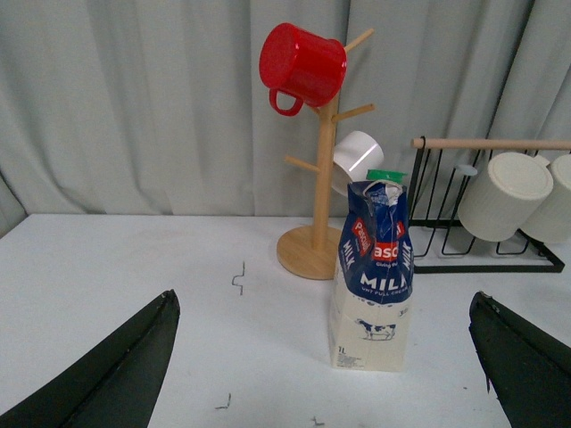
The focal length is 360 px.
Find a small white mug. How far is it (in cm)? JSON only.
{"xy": [358, 153], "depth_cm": 47.7}
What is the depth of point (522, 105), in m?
0.513
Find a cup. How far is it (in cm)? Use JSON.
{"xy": [302, 64], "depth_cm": 35.2}
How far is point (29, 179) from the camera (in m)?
0.582
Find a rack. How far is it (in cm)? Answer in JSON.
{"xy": [526, 254], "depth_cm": 54.2}
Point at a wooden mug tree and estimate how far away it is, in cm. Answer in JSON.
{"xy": [308, 247], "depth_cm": 53.5}
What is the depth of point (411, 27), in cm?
44.3
